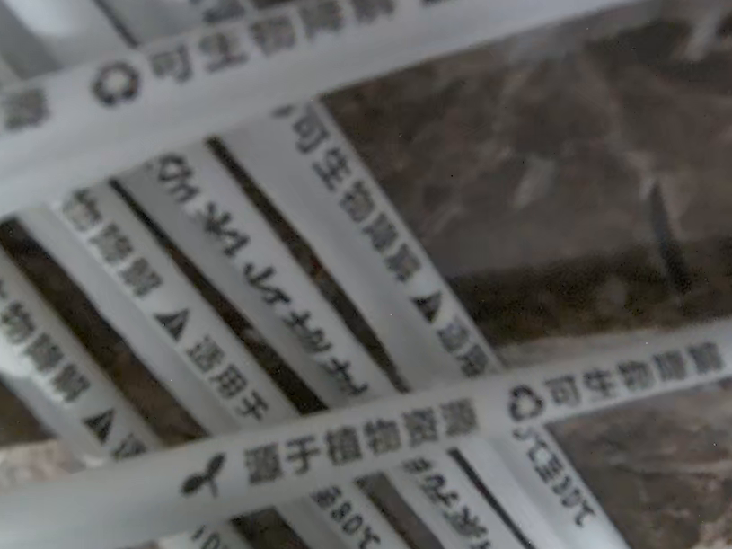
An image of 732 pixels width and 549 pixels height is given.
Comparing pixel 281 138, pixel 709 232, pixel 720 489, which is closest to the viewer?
pixel 281 138

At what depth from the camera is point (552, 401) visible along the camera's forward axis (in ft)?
0.263

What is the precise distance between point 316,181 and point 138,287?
2.3 centimetres

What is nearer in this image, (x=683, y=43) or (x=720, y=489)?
(x=683, y=43)

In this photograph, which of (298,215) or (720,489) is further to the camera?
(720,489)

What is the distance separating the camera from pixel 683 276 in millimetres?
89

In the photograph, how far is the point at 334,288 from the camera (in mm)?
75

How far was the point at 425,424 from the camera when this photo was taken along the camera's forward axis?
7.7cm

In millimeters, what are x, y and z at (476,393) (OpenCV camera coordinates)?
(13, 14, 78)

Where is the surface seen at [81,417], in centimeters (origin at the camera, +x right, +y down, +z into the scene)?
(-3.6, 1.7, 7.1)

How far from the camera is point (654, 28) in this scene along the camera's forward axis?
0.074 meters

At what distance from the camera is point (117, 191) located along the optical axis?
0.209 ft

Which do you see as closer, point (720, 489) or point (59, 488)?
point (59, 488)

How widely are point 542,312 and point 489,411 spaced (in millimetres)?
16

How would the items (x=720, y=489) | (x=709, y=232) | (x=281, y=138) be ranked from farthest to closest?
(x=720, y=489) → (x=709, y=232) → (x=281, y=138)

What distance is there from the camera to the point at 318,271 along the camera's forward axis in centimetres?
7.3

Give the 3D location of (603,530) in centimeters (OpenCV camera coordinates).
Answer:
(3.6, 3.8, 10.2)

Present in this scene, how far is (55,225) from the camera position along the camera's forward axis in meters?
0.063

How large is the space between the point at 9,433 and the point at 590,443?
0.274ft

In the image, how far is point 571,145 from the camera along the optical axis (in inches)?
3.04

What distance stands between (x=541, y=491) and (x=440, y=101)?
0.057 meters

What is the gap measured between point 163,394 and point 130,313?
0.012 m
